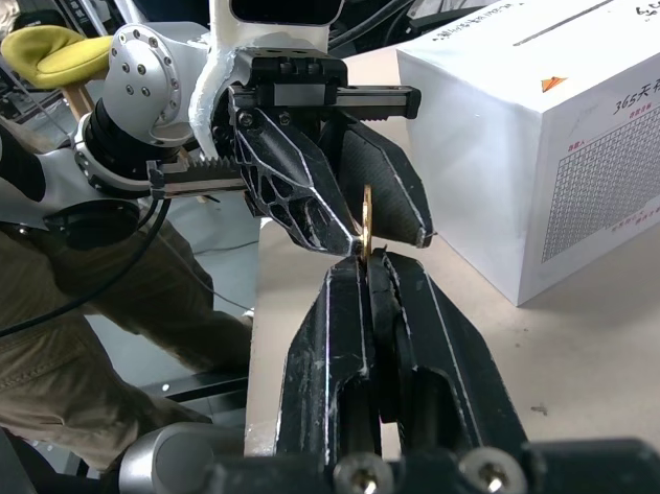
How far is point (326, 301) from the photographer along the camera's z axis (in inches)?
2.81

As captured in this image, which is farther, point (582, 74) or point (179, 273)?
point (179, 273)

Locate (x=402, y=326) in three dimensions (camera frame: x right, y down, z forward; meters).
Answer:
(0.012, 0.013, 0.069)

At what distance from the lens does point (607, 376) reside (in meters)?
0.23

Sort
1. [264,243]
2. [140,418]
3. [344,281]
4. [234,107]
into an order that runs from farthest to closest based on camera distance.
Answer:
[140,418] > [264,243] > [234,107] > [344,281]

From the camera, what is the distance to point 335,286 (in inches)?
2.91

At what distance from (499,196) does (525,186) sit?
0.080 feet

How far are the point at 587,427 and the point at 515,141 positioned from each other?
0.15 meters

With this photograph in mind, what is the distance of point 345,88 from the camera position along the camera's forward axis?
151mm

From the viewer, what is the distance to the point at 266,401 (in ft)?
0.84

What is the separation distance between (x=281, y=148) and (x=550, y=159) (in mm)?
133

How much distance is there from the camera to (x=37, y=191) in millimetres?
275

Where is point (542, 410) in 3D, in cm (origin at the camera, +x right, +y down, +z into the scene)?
(11.5, 8.9, 22.1)

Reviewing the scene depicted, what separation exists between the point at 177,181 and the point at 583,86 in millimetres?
173

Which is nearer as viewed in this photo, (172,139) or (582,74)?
(582,74)

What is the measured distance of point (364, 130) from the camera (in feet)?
0.47

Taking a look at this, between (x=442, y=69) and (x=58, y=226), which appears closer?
(x=442, y=69)

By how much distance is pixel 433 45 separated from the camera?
0.823 ft

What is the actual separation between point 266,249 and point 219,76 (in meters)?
0.22

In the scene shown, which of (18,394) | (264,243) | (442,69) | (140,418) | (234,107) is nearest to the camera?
(234,107)

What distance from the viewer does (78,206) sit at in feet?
0.97

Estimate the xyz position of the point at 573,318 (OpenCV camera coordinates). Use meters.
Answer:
(0.152, 0.044, 0.256)

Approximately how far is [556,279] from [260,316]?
20.7 centimetres
